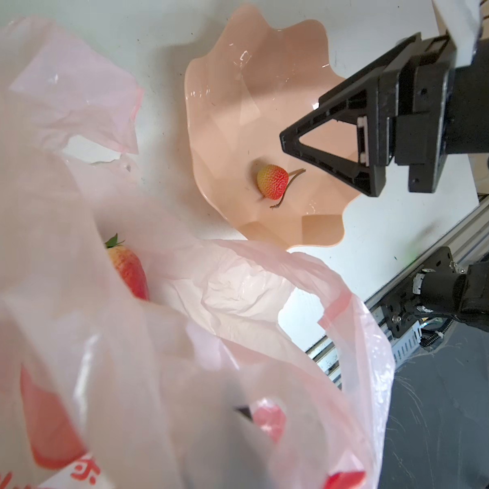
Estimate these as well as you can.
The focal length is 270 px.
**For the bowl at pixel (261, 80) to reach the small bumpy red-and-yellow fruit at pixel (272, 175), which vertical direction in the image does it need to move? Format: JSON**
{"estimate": "down"}

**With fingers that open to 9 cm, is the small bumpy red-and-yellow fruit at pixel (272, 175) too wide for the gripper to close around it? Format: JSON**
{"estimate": false}

